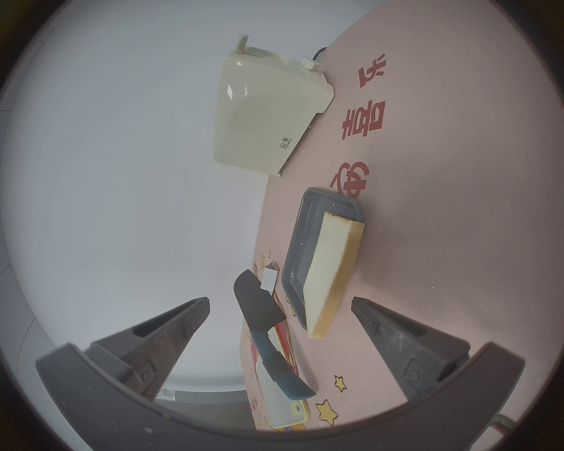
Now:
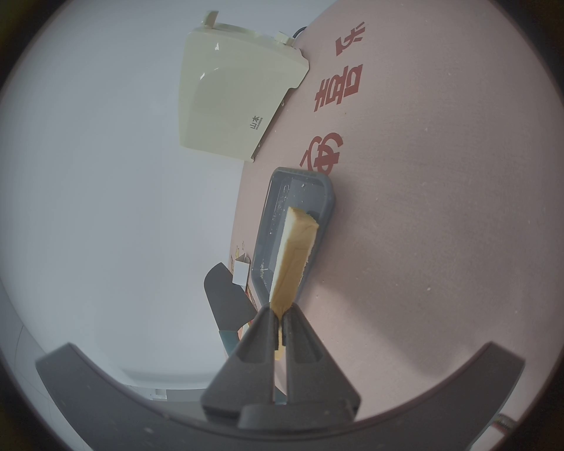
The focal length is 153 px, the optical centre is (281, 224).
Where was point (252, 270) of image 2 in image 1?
[282, 276]
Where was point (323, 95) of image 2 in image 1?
[350, 125]
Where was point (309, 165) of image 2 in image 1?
[339, 187]
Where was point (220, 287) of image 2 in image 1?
[249, 291]
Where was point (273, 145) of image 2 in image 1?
[301, 164]
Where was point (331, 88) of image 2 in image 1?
[357, 120]
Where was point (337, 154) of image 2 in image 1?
[364, 181]
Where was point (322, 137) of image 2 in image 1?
[350, 165]
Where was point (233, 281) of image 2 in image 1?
[261, 286]
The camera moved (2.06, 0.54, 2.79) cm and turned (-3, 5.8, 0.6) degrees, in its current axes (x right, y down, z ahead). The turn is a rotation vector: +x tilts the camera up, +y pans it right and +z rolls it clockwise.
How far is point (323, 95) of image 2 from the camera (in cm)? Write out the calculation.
Match in image 1: (350, 125)
Lens distortion: too large to triangulate
Depth ≈ 11.9 cm
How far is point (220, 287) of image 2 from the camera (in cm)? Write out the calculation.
Match in image 1: (249, 291)
Lens distortion: too large to triangulate
Depth ≈ 25.8 cm
